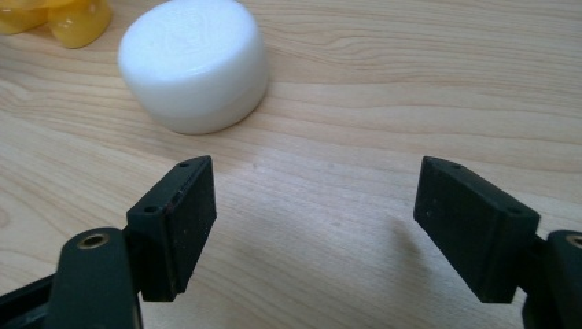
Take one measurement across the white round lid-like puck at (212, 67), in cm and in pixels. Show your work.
Physical span ≈ 6.2 cm
Opposite edges: (120, 67), (266, 67)
Span in pixels = 266 - 120 = 146 px
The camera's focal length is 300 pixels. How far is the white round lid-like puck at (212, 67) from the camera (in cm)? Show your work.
Depth = focal length × physical span / span in pixels = 300 × 6.2 / 146 = 12.7 cm
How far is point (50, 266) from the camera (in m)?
0.12
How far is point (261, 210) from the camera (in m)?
0.12
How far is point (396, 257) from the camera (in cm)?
10.7
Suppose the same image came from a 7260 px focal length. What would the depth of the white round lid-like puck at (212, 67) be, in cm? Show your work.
Depth = focal length × physical span / span in pixels = 7260 × 6.2 / 146 = 308.3 cm
